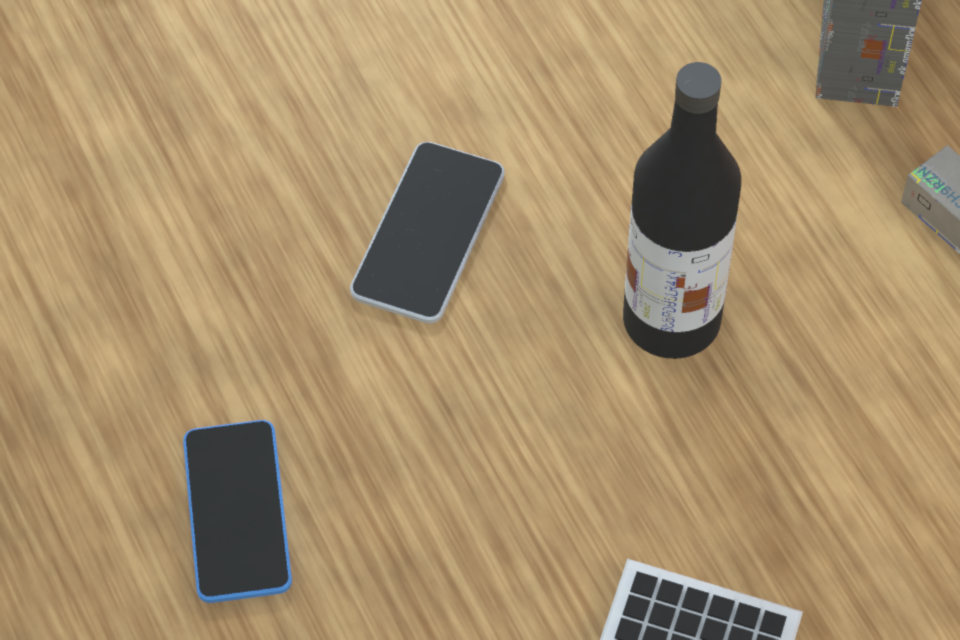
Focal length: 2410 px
The estimated distance from the phone at (x=427, y=232) to the point at (x=651, y=582) is 0.3 m.
The bottle at (x=682, y=225) and the point at (x=897, y=86) are 0.3 m apart.
The phone at (x=427, y=232) lies at roughly 1.9 m from the camera.
In this image, the depth of the point at (x=307, y=625) is roughly 1.7 m.
The distance from the camera to the point at (x=180, y=406) is 1.8 m.
